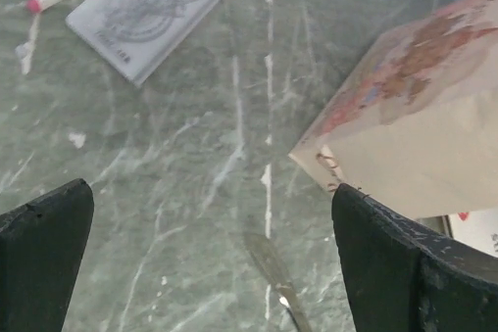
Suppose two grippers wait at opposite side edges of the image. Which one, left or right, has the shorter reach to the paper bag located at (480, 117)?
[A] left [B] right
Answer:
B
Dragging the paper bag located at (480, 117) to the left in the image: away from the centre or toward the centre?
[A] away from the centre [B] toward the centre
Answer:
B
